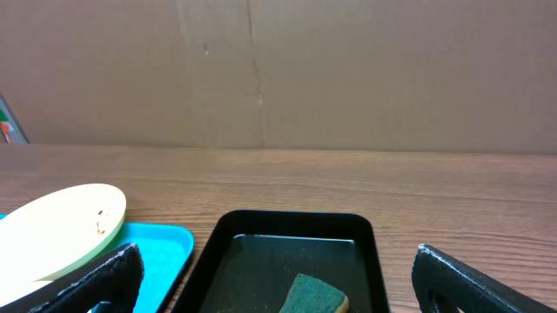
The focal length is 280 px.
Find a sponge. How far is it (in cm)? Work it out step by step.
Position in the image: (313, 297)
Edges: (288, 293), (344, 293)
Size in the image = 344 - 288 = 56 px
Physical size ~ 5.1 cm
Distance from the camera = focal length * physical size / size in the image = 280 * 5.1 / 56 = 25.5 cm
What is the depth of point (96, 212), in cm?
42.8
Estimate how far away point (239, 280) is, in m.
0.315
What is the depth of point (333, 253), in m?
0.343
